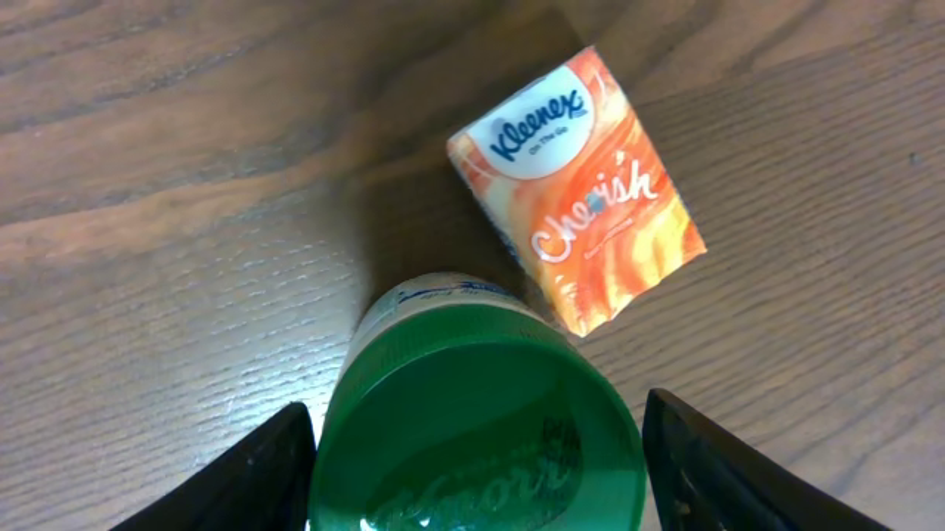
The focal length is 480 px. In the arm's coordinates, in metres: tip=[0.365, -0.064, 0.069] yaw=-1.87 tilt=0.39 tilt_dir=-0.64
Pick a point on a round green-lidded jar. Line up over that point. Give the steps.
Round green-lidded jar: at (443, 369)
Going straight down, the gripper lands at: (467, 439)
Offset right in the image ≈ -0.006 m
Offset up in the image ≈ 0.016 m
Image right, in the arm's axes = (cos(yaw), sin(yaw)) = (cos(-1.87), sin(-1.87)) = (-0.295, -0.956)
Image up, in the arm's axes = (-sin(yaw), cos(yaw)) = (0.956, -0.295)
Move = offset right · image right + offset up · image up = -0.006 · (-0.295, -0.956) + 0.016 · (0.956, -0.295) = (0.017, 0.001) m
Target = tip + move = (0.365, -0.064) + (0.017, 0.001) = (0.382, -0.063) m
Length of the move = √(0.017² + 0.001²) = 0.017 m
Already lined up (within 0.02 m)? 0.017 < 0.02, so yes
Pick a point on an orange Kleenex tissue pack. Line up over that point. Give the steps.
Orange Kleenex tissue pack: at (579, 189)
Going straight down, the gripper lands at: (467, 439)
Offset right in the image ≈ 0.040 m
Offset up in the image ≈ 0.054 m
Image right, in the arm's axes = (cos(yaw), sin(yaw)) = (cos(-1.87), sin(-1.87)) = (-0.295, -0.956)
Image up, in the arm's axes = (-sin(yaw), cos(yaw)) = (0.956, -0.295)
Move = offset right · image right + offset up · image up = 0.040 · (-0.295, -0.956) + 0.054 · (0.956, -0.295) = (0.040, -0.054) m
Target = tip + move = (0.365, -0.064) + (0.040, -0.054) = (0.405, -0.118) m
Length of the move = √(0.040² + (-0.054)²) = 0.067 m
Already lined up (within 0.02 m)? 0.067 ≥ 0.02, so no
